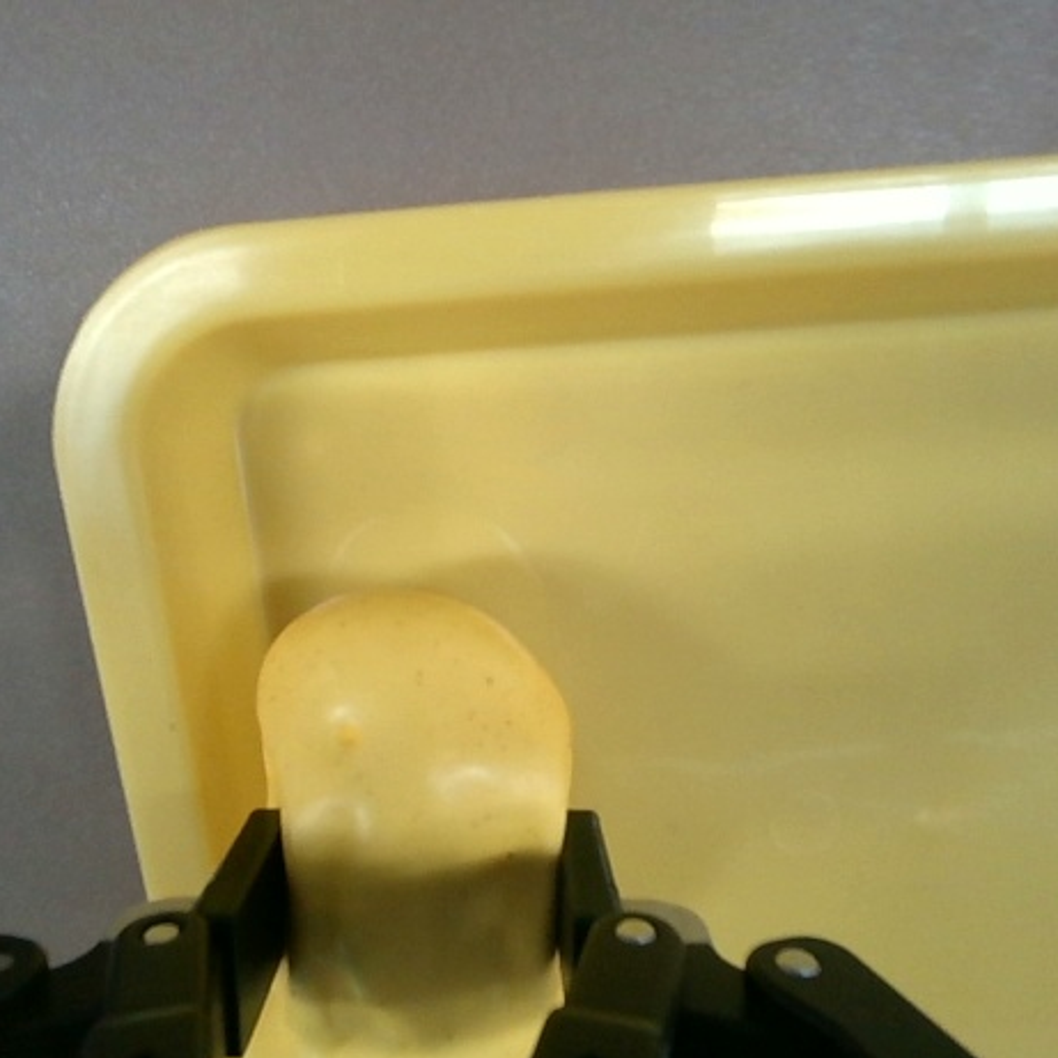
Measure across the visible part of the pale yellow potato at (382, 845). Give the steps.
Real span ≈ 4.2 cm
Edge pixels: (285, 845), (558, 845)
Apparent span = 558 - 285 = 273 px
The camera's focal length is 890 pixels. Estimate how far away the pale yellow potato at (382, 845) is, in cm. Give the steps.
Depth = focal length × real span / apparent span = 890 × 4.2 / 273 = 13.7 cm
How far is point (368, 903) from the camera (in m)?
0.133
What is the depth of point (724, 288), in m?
0.157
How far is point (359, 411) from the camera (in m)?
0.177
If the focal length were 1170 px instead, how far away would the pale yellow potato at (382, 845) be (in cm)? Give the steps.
Depth = focal length × real span / apparent span = 1170 × 4.2 / 273 = 18.0 cm
